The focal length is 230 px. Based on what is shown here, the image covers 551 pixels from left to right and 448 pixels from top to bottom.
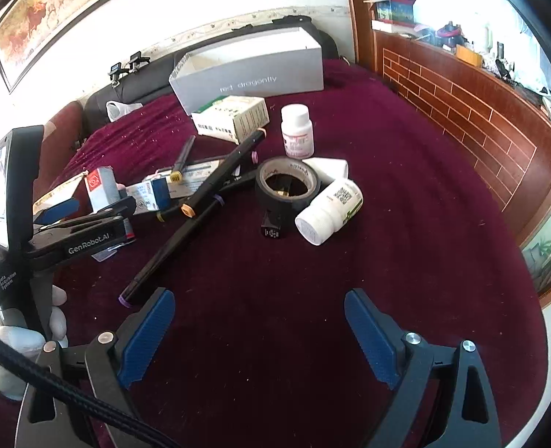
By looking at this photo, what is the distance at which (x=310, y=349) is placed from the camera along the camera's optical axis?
135 millimetres

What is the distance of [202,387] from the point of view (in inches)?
4.89

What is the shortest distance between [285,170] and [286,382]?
18.2 cm

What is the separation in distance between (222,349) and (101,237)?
12.1 centimetres

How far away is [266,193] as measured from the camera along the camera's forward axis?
0.181 metres

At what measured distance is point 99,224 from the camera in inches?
4.99

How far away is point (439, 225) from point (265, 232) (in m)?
0.168

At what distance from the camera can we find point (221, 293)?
17.0 cm

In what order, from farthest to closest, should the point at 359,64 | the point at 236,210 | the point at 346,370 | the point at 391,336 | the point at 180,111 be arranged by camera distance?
the point at 359,64, the point at 180,111, the point at 236,210, the point at 346,370, the point at 391,336

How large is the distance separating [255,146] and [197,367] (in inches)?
9.27

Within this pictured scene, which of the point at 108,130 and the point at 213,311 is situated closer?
the point at 213,311

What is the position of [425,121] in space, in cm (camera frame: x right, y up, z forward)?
(24.0, 16.2, 27.1)

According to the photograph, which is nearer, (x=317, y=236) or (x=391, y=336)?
(x=391, y=336)

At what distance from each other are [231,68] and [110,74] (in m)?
1.439

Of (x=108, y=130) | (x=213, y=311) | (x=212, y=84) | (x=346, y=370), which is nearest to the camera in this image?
(x=346, y=370)

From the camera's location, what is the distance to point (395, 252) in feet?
0.554

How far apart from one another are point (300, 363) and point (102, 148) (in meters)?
0.612

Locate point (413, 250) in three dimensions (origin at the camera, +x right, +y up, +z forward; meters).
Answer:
(0.118, -0.022, 0.166)

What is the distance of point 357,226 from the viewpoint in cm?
19.0

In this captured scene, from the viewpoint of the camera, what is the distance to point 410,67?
0.687m

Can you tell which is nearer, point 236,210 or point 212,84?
point 236,210

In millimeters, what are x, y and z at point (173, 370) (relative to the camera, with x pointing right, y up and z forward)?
(-76, -113, 133)

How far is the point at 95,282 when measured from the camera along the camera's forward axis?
7.50 inches
